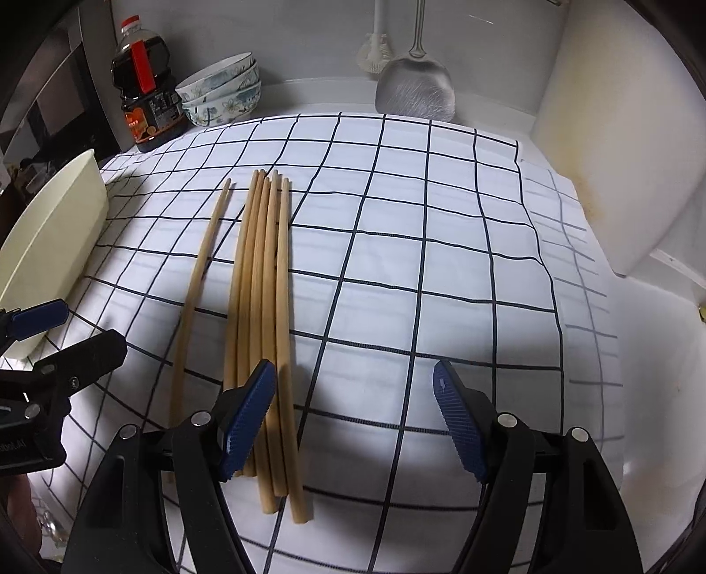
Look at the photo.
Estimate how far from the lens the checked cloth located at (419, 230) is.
I'd estimate 18.1 cm.
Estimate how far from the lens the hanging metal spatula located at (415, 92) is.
I'd estimate 22.7 cm.
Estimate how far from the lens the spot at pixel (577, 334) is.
I'd estimate 13.8 cm.
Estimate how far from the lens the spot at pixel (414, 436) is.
I'd estimate 11.6 cm.
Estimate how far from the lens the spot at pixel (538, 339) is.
I'd estimate 13.5 cm.
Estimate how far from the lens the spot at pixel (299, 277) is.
I'd estimate 16.4 cm.
